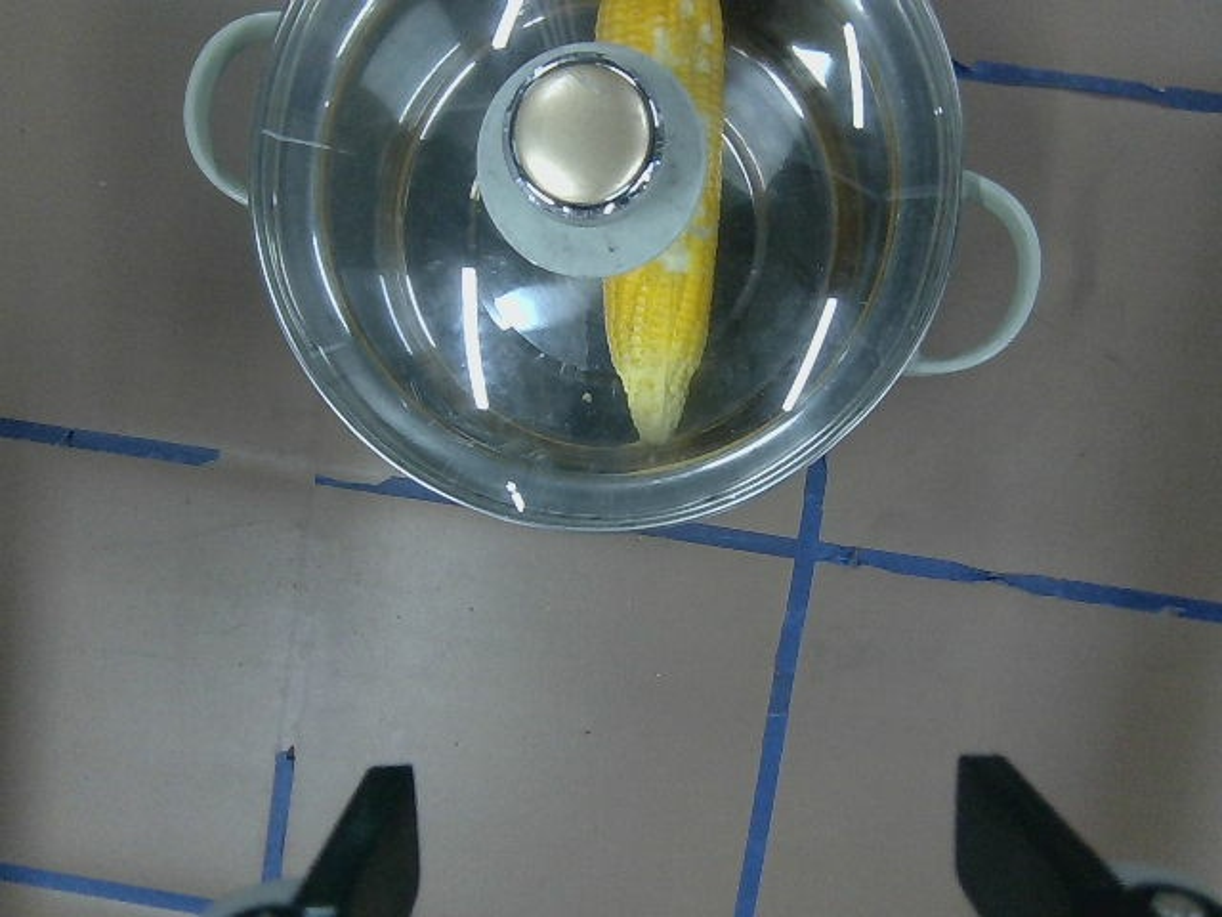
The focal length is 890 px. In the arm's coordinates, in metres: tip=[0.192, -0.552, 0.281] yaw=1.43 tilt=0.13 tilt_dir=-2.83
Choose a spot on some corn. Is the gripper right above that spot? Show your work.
Corn: pixel (659, 304)
Spot straight below the gripper: (674, 578)
Gap right in the picture ≈ -0.005 m
Gap up in the picture ≈ 0.119 m
Picture right, in the arm's axes = (cos(yaw), sin(yaw)) = (cos(1.43), sin(1.43)) = (0.140, 0.990)
Picture up, in the arm's axes = (-sin(yaw), cos(yaw)) = (-0.990, 0.140)
Move = gap right × picture right + gap up × picture up = -0.005 × (0.140, 0.990) + 0.119 × (-0.990, 0.140) = (-0.119, 0.012) m
Goal = tip + move = (0.192, -0.552) + (-0.119, 0.012) = (0.073, -0.540) m
Distance to move = √((-0.119)² + 0.012²) = 0.120 m
Lined up (within 0.02 m)? 0.120 ≥ 0.02, so no
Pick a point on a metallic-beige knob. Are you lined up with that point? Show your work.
Metallic-beige knob: pixel (583, 125)
Spot straight below the gripper: (674, 578)
Gap right in the picture ≈ -0.023 m
Gap up in the picture ≈ 0.147 m
Picture right, in the arm's axes = (cos(yaw), sin(yaw)) = (cos(1.43), sin(1.43)) = (0.140, 0.990)
Picture up, in the arm's axes = (-sin(yaw), cos(yaw)) = (-0.990, 0.140)
Move = gap right × picture right + gap up × picture up = -0.023 × (0.140, 0.990) + 0.147 × (-0.990, 0.140) = (-0.149, -0.002) m
Goal = tip + move = (0.192, -0.552) + (-0.149, -0.002) = (0.043, -0.554) m
Distance to move = √((-0.149)² + (-0.002)²) = 0.149 m
Lined up (within 0.02 m)? 0.149 ≥ 0.02, so no
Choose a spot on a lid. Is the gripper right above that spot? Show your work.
Lid: pixel (600, 262)
Spot straight below the gripper: (674, 578)
Gap right in the picture ≈ -0.021 m
Gap up in the picture ≈ 0.117 m
Picture right, in the arm's axes = (cos(yaw), sin(yaw)) = (cos(1.43), sin(1.43)) = (0.140, 0.990)
Picture up, in the arm's axes = (-sin(yaw), cos(yaw)) = (-0.990, 0.140)
Move = gap right × picture right + gap up × picture up = -0.021 × (0.140, 0.990) + 0.117 × (-0.990, 0.140) = (-0.119, -0.004) m
Goal = tip + move = (0.192, -0.552) + (-0.119, -0.004) = (0.073, -0.556) m
Distance to move = √((-0.119)² + (-0.004)²) = 0.119 m
Lined up (within 0.02 m)? 0.119 ≥ 0.02, so no
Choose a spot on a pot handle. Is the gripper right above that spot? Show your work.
Pot handle: pixel (982, 191)
Spot straight below the gripper: (674, 578)
Gap right in the picture ≈ 0.108 m
Gap up in the picture ≈ 0.149 m
Picture right, in the arm's axes = (cos(yaw), sin(yaw)) = (cos(1.43), sin(1.43)) = (0.140, 0.990)
Picture up, in the arm's axes = (-sin(yaw), cos(yaw)) = (-0.990, 0.140)
Move = gap right × picture right + gap up × picture up = 0.108 × (0.140, 0.990) + 0.149 × (-0.990, 0.140) = (-0.132, 0.128) m
Goal = tip + move = (0.192, -0.552) + (-0.132, 0.128) = (0.060, -0.424) m
Distance to move = √((-0.132)² + 0.128²) = 0.184 m
Lined up (within 0.02 m)? 0.184 ≥ 0.02, so no
